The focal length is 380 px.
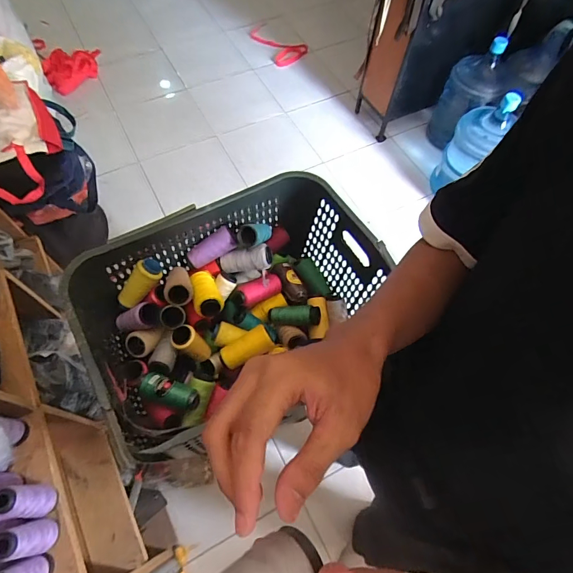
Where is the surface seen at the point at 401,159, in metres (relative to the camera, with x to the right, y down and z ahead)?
(0.570, -0.633, 1.903)

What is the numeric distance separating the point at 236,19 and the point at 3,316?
2.243 metres

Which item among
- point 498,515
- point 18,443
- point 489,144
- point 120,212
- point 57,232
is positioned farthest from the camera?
point 120,212

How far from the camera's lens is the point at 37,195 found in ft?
3.538

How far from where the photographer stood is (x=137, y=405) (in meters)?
0.778

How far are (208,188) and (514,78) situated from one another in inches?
56.93

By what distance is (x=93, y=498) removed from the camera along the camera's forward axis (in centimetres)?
89.5

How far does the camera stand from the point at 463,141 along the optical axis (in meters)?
1.555

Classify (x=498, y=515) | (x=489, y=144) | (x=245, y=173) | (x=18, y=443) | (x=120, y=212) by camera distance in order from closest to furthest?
(x=498, y=515)
(x=18, y=443)
(x=489, y=144)
(x=120, y=212)
(x=245, y=173)

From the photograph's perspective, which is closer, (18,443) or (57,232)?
(18,443)

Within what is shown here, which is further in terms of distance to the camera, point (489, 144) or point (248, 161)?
point (248, 161)

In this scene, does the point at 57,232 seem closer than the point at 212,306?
No

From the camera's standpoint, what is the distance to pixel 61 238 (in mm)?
1348

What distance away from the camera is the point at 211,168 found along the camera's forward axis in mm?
1818

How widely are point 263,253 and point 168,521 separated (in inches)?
35.10

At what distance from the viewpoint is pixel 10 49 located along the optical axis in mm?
1241

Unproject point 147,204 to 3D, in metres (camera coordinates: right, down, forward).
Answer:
(-0.617, -0.362, 1.699)

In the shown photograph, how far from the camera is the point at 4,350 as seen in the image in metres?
0.739

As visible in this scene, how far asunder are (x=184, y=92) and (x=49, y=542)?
6.746 feet

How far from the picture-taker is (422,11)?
138.5 cm

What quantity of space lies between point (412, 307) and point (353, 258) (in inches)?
19.87

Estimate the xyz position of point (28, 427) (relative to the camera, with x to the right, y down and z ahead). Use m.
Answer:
(-0.460, 0.252, 0.683)

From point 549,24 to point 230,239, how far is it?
1.982 meters
